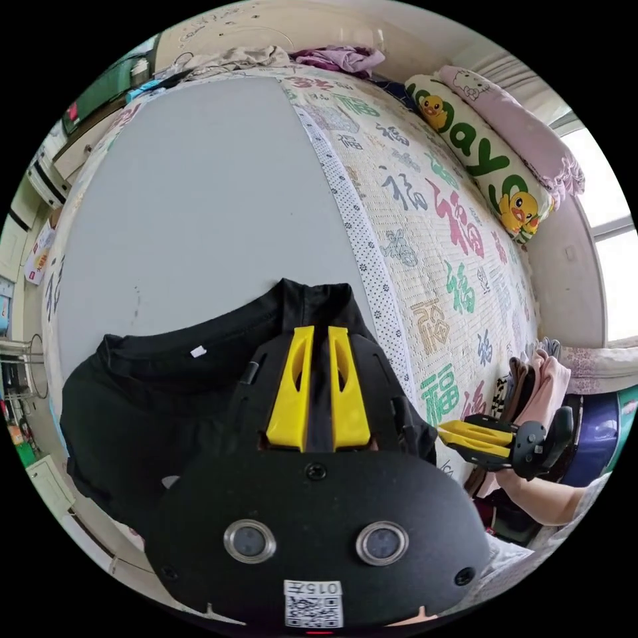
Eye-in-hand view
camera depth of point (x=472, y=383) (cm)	28.8
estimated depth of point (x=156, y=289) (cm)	14.6
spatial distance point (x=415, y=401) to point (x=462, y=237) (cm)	38.1
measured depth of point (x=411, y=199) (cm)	28.8
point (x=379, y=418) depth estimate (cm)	6.6
